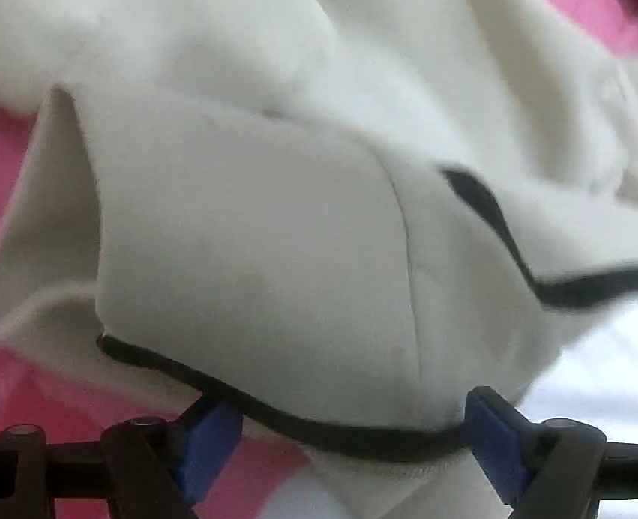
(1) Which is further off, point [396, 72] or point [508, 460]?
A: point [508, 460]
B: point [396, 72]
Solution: B
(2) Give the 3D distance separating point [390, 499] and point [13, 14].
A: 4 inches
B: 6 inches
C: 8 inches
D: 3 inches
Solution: C
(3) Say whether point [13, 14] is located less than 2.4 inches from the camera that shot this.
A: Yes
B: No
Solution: B
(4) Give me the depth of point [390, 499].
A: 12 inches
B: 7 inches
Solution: B
